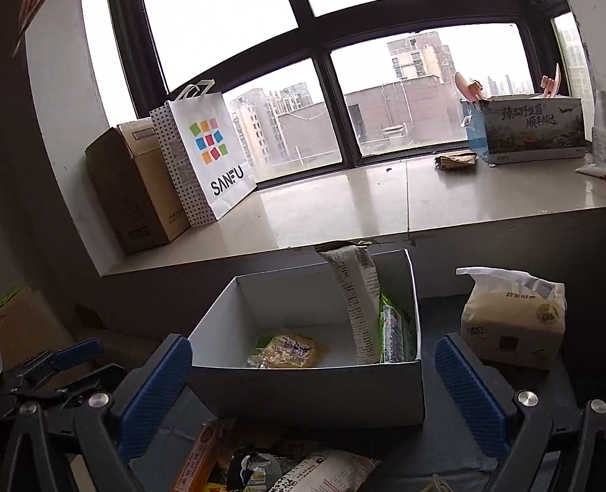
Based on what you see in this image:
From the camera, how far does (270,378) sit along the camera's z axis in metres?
0.28

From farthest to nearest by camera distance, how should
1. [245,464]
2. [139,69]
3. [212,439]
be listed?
1. [139,69]
2. [212,439]
3. [245,464]

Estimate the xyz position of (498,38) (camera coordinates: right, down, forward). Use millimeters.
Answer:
(619, -672, 606)

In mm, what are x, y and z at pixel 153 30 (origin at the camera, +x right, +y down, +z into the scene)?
(-671, -961, 925)

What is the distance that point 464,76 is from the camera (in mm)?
670

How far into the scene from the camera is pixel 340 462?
0.23m

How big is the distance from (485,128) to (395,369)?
604mm

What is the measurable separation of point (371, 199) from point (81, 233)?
0.87 metres

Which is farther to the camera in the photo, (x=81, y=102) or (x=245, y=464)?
(x=81, y=102)

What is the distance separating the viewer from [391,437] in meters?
0.27

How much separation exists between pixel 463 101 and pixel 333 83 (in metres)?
0.41

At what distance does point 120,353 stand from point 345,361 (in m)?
0.83

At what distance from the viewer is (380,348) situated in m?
0.35

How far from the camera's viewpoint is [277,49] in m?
0.84

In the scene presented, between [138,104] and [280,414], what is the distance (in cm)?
128.1

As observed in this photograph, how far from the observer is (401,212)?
503 mm

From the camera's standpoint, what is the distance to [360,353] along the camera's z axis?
367mm

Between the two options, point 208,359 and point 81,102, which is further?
point 81,102

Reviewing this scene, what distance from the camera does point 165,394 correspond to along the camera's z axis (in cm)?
8.3

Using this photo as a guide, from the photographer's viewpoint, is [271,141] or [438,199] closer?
[438,199]

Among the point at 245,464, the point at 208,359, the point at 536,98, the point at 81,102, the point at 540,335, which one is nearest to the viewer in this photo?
the point at 245,464

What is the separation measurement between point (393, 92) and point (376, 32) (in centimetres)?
21.1

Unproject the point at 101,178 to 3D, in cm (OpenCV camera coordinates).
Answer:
(-65.1, -22.0, 77.1)
